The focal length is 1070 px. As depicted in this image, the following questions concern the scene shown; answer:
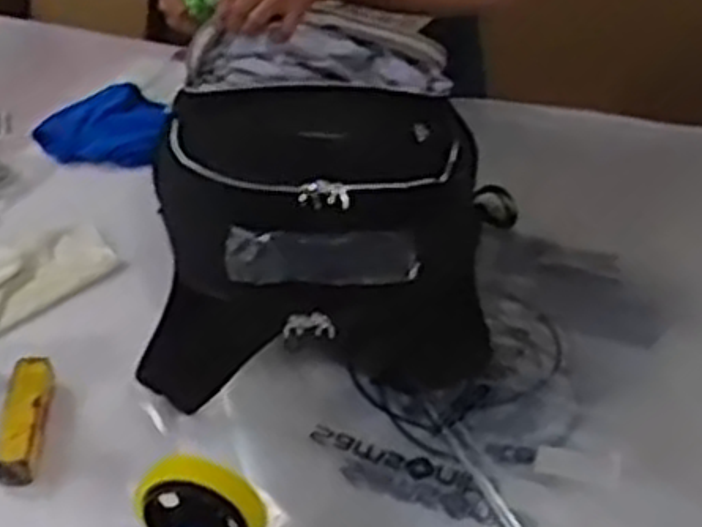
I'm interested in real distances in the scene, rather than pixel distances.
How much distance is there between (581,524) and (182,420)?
0.358 metres

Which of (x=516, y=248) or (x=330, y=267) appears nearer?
(x=330, y=267)

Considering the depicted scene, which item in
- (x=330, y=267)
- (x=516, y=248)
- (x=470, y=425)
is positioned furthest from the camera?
(x=516, y=248)

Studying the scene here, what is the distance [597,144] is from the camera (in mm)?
1529

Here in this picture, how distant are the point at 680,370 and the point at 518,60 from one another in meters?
1.153

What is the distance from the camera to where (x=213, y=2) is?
1035 mm

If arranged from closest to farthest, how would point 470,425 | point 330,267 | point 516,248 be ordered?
point 330,267, point 470,425, point 516,248

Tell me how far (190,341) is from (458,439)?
10.01 inches

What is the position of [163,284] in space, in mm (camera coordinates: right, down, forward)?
(-195, 22, 1104)

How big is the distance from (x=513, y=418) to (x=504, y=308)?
173 mm

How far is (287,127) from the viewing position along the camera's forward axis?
92.1 cm

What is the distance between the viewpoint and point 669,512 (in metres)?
0.915

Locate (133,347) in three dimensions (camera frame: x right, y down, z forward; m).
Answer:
(-0.210, 0.081, 1.026)

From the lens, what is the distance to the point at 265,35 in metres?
1.009

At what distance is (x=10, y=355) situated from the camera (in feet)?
3.395

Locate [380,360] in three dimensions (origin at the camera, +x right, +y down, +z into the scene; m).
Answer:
(0.028, 0.092, 1.025)

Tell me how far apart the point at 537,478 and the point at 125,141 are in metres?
0.654

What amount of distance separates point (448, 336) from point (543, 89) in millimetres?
1177

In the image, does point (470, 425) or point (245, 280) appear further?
point (470, 425)

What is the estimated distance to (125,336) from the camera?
41.14 inches

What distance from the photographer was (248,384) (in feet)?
3.221

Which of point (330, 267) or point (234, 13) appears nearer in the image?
point (330, 267)

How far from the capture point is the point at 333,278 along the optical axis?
34.88 inches
